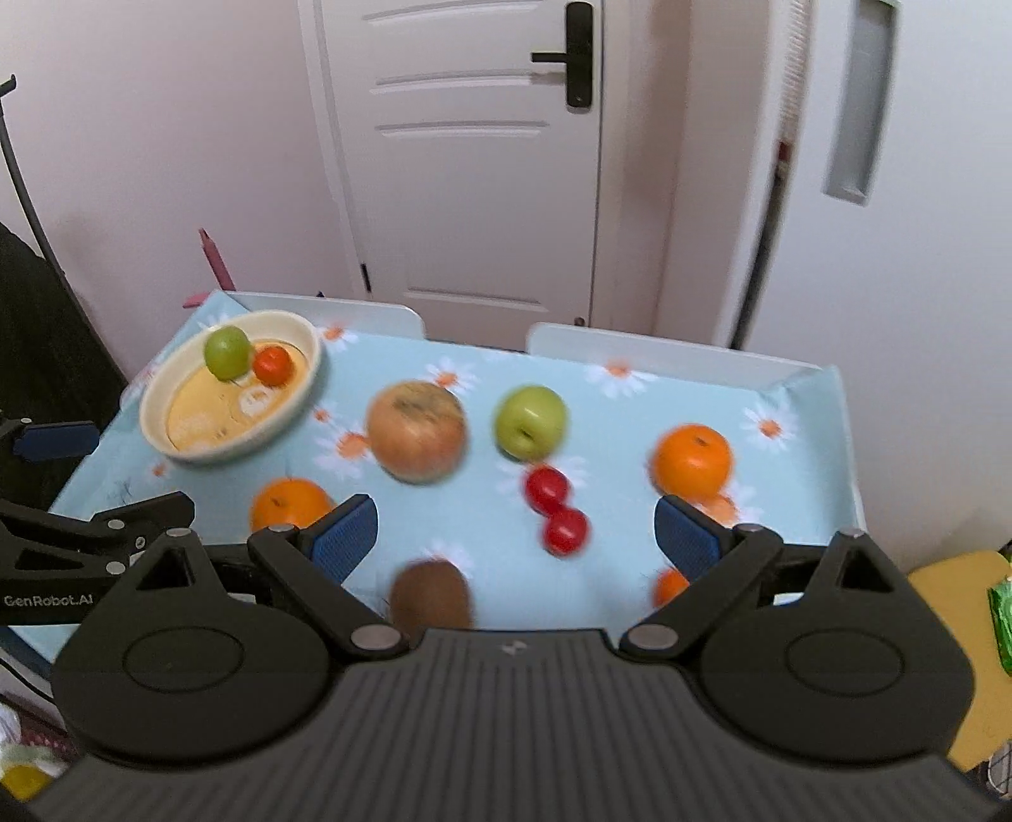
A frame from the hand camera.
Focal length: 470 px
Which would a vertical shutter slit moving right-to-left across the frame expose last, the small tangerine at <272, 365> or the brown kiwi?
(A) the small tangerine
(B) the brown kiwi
(A)
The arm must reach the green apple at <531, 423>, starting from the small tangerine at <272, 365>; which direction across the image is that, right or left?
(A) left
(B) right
(B)
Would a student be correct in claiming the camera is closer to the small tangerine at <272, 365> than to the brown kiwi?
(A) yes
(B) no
(B)
